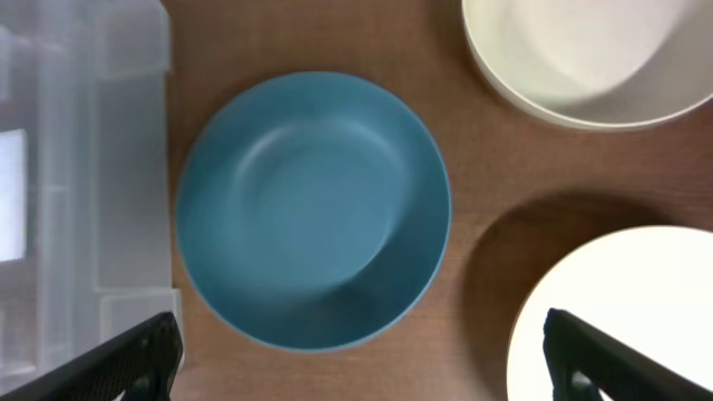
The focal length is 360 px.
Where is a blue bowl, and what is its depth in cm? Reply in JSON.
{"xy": [313, 206], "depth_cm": 30.8}
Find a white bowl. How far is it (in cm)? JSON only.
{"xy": [599, 62], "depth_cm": 30.2}
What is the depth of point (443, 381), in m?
0.277
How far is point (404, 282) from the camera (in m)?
0.268
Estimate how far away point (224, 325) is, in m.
0.300
